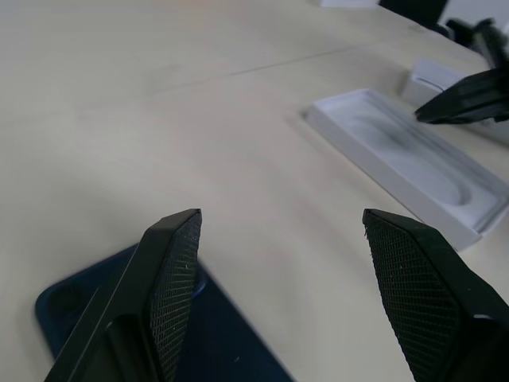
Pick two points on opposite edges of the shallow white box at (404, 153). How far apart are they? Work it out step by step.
Actual size ≈ 16.9 cm
Edge pixels: (335, 96), (493, 226)
Apparent size = √((493 - 335)² + (226 - 96)²) = 205 px
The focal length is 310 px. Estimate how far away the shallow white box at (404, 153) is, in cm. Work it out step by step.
Distance from the camera = focal length × actual size / apparent size = 310 × 16.9 / 205 = 25.6 cm
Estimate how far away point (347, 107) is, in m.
0.311
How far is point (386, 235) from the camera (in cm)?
8.7
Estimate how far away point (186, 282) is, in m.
0.083
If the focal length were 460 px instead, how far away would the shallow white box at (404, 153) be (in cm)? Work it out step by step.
Distance from the camera = focal length × actual size / apparent size = 460 × 16.9 / 205 = 37.9 cm
